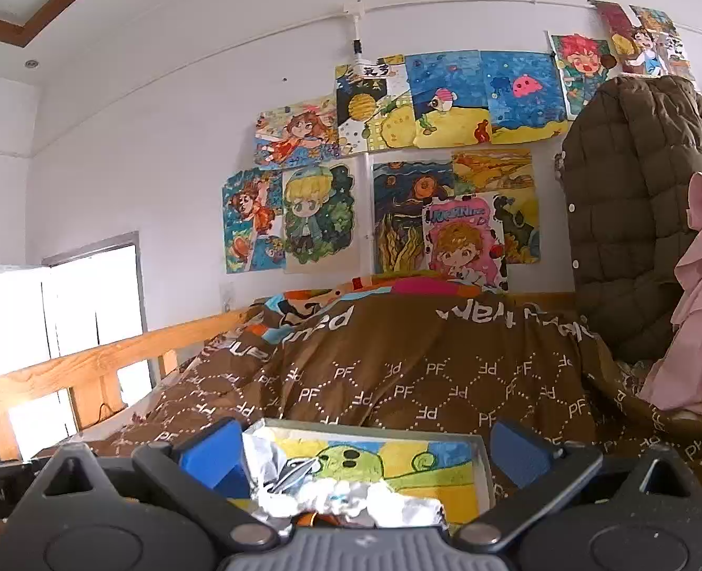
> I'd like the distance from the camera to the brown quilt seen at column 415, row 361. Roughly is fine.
70 cm
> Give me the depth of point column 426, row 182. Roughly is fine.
121 cm
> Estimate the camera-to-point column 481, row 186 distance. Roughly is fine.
116 cm
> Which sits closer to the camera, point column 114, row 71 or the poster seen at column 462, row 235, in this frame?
the poster seen at column 462, row 235
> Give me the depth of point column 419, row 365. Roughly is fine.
70 cm
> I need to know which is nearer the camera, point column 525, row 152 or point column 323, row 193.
point column 525, row 152
